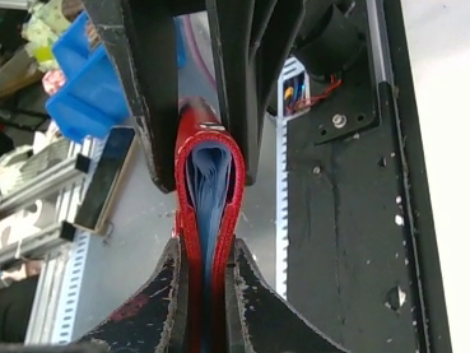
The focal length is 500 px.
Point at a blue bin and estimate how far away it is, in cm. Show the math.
Pixel: (88, 106)
Endpoints: (57, 40), (102, 136)
Apparent span = √((102 − 57)² + (136 − 40)²) = 106 px
Real span ≈ 17.0 cm
Depth = focal length × real span ÷ apparent span = 500 × 17.0 ÷ 106 = 80.2 cm
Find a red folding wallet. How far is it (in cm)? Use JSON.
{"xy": [201, 126], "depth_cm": 12.7}
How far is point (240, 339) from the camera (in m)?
0.077
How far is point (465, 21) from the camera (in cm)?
44.4
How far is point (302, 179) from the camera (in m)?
0.495
